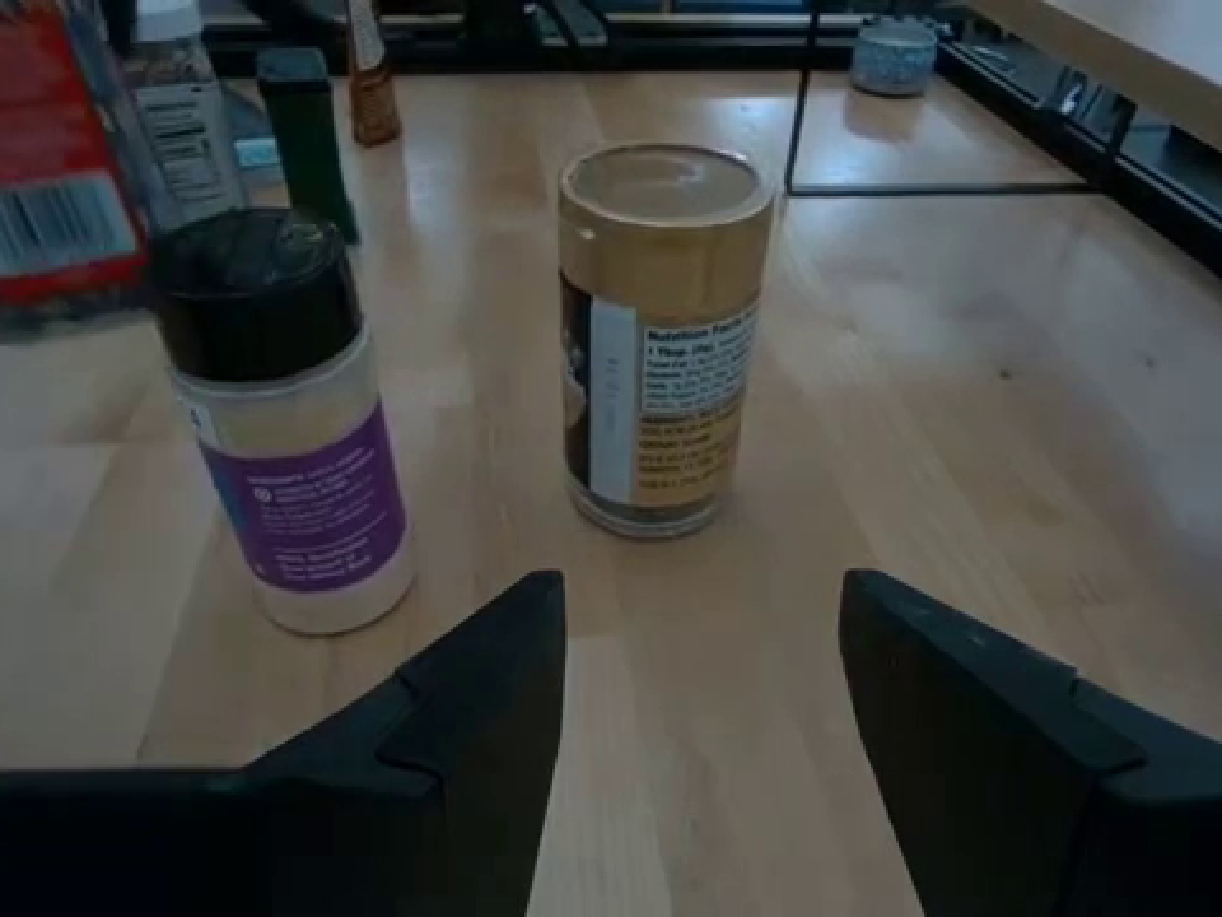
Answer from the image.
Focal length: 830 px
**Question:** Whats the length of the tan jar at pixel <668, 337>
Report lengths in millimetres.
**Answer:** Roughly 122 mm.

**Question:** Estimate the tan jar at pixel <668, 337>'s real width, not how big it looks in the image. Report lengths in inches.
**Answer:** Roughly 2.2 in.

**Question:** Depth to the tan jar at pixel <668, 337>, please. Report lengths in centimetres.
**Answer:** Roughly 22.4 cm.

